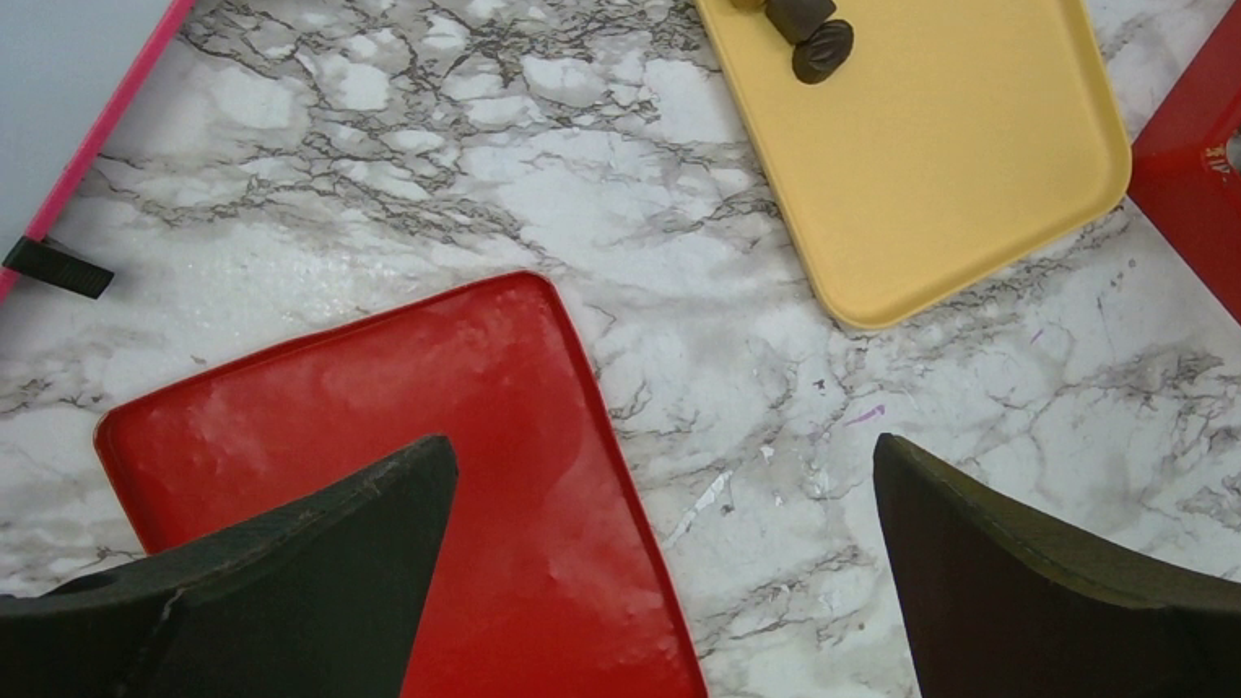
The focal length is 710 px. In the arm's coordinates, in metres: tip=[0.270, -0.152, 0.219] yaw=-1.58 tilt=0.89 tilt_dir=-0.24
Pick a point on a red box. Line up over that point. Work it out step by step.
Red box: at (1189, 189)
Spot straight below the gripper: (562, 391)
Error right in the picture ≈ 0.348 m
Error up in the picture ≈ 0.112 m
Picture right, in the arm's axes = (cos(yaw), sin(yaw)) = (cos(-1.58), sin(-1.58)) = (-0.009, -1.000)
Picture up, in the arm's axes = (-sin(yaw), cos(yaw)) = (1.000, -0.009)
Move = error right × picture right + error up × picture up = 0.348 × (-0.009, -1.000) + 0.112 × (1.000, -0.009) = (0.109, -0.349) m
New position = tip + move = (0.270, -0.152) + (0.109, -0.349) = (0.379, -0.501) m
Distance to move = √(0.109² + (-0.349)²) = 0.366 m
Lined up to begin with (within 0.02 m)? 0.366 ≥ 0.02, so no
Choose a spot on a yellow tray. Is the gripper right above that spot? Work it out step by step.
Yellow tray: at (945, 157)
Spot straight below the gripper: (562, 391)
Error right in the picture ≈ 0.212 m
Error up in the picture ≈ 0.129 m
Picture right, in the arm's axes = (cos(yaw), sin(yaw)) = (cos(-1.58), sin(-1.58)) = (-0.009, -1.000)
Picture up, in the arm's axes = (-sin(yaw), cos(yaw)) = (1.000, -0.009)
Move = error right × picture right + error up × picture up = 0.212 × (-0.009, -1.000) + 0.129 × (1.000, -0.009) = (0.127, -0.213) m
New position = tip + move = (0.270, -0.152) + (0.127, -0.213) = (0.397, -0.365) m
Distance to move = √(0.127² + (-0.213)²) = 0.248 m
Lined up (within 0.02 m)? 0.248 ≥ 0.02, so no
